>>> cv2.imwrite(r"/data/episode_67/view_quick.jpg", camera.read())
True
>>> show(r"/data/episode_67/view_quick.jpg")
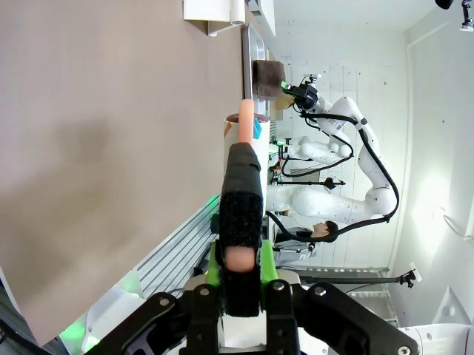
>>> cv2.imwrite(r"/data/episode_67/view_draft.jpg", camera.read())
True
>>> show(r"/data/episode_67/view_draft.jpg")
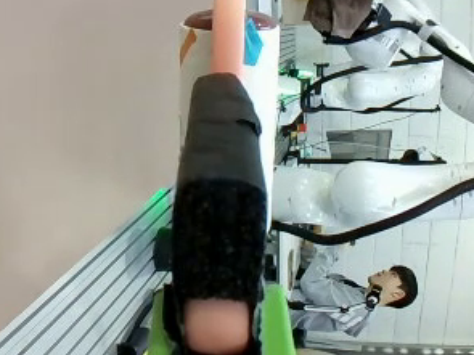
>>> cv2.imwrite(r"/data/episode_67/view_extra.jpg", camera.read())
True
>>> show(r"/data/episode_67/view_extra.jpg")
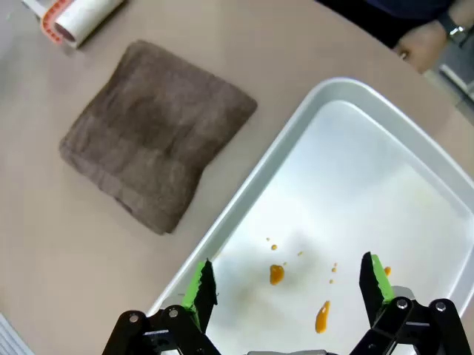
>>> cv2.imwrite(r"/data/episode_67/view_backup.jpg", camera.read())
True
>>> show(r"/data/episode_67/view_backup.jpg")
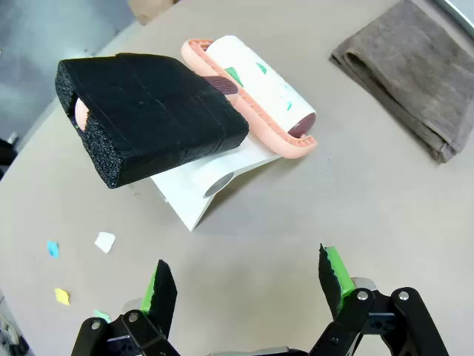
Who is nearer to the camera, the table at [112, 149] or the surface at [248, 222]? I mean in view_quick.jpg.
surface at [248, 222]
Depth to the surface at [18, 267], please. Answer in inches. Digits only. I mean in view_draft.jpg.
13.4
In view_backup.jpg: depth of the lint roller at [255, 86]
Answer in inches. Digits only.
7.4
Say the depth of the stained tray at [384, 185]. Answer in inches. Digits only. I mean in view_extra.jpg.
9.7
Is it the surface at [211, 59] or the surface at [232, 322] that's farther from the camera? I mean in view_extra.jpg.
surface at [211, 59]
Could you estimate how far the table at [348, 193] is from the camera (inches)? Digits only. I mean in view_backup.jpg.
9.2
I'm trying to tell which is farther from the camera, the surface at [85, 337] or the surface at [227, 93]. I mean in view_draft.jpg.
surface at [85, 337]
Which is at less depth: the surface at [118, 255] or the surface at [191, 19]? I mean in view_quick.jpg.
surface at [118, 255]
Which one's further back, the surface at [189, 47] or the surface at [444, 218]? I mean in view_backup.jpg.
surface at [444, 218]
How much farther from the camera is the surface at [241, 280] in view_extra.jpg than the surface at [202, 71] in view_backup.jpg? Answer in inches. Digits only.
1.8
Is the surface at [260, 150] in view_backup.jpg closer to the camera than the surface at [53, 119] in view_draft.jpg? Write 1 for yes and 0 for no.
1
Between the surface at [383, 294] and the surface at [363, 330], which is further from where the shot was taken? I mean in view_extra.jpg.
surface at [363, 330]
